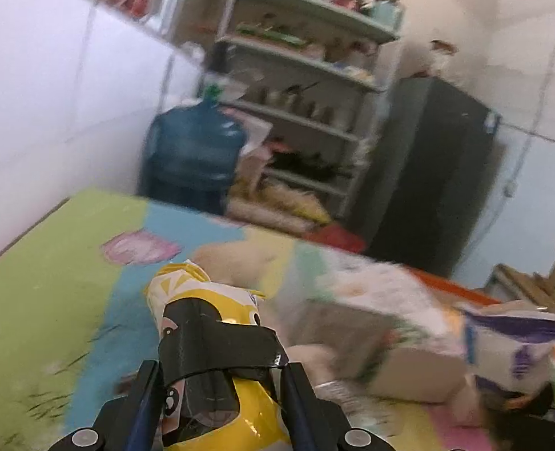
- how much deeper in the frame is the surface at (225, 1) than the yellow packet seen at (226, 437)
Report lengths in meters. Roughly is fine. Use a full sentence.
- How much farther the surface at (225, 1) is than the yellow packet seen at (226, 437) from the camera: 1.8 meters.
- Compared with the surface at (254, 317), is the surface at (365, 238) farther from the camera? True or false?
- true
